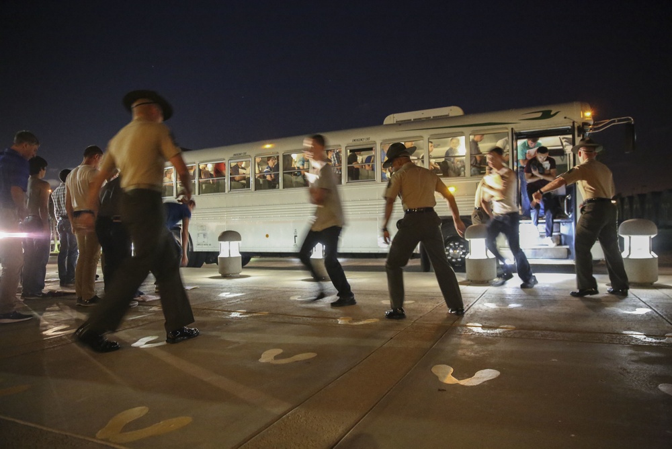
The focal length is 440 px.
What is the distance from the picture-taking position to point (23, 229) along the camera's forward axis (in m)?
5.79

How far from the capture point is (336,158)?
34.6 feet

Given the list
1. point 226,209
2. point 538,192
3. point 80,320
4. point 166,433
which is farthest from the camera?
point 226,209

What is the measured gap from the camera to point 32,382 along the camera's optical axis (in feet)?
9.12

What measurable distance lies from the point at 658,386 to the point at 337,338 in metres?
2.17

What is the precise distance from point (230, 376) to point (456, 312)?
8.38ft

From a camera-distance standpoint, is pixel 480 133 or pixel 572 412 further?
pixel 480 133

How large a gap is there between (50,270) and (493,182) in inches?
425

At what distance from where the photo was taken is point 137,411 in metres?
2.30

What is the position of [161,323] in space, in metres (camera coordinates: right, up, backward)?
(-1.77, -1.00, -4.50)

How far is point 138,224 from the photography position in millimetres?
3287

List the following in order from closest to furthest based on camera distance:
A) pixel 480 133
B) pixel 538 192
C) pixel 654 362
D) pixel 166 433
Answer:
pixel 166 433, pixel 654 362, pixel 538 192, pixel 480 133

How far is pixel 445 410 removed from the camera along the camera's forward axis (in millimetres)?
2211

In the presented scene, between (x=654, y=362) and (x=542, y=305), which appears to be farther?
(x=542, y=305)

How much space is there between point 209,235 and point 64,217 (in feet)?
16.1

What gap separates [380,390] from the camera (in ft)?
8.25

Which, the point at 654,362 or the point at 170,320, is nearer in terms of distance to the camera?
the point at 654,362

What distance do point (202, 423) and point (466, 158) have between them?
830 cm

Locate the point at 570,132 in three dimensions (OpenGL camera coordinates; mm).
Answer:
(4623, 1812, -8742)

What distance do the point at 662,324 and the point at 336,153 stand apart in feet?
25.2

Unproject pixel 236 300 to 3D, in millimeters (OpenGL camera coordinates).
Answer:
(-1299, -995, -5820)

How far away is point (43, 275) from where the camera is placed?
661cm

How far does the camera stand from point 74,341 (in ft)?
11.1
